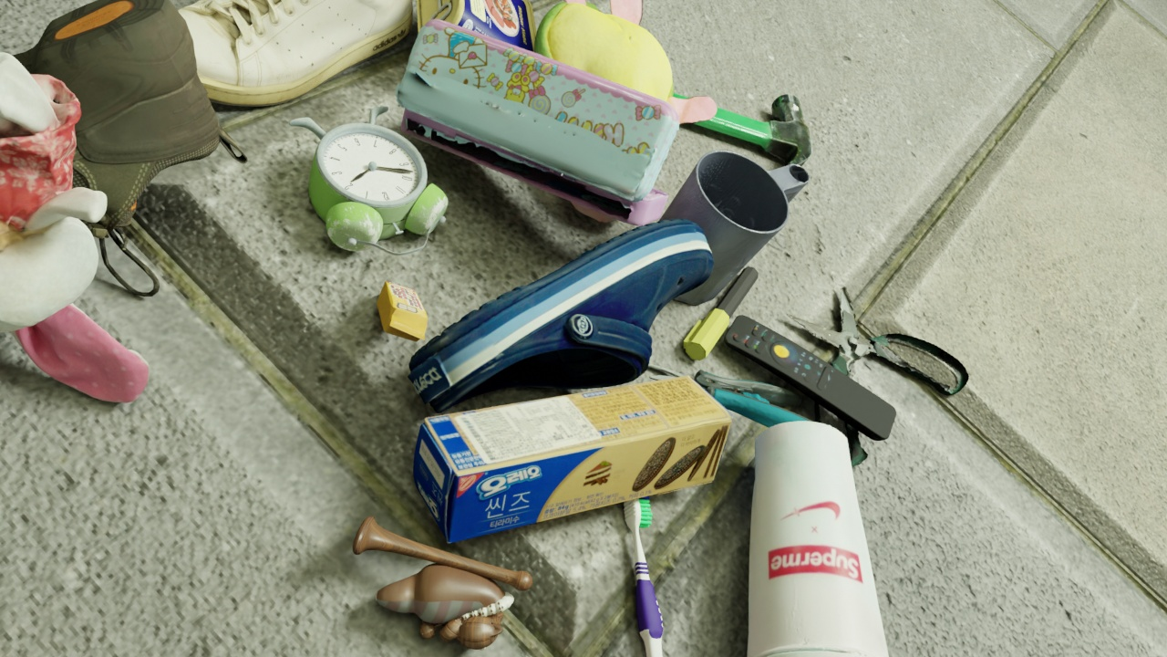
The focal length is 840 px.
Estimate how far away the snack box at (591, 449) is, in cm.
54.4
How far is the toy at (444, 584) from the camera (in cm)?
47.3
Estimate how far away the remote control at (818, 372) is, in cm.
68.6
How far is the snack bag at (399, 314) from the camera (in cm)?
54.7
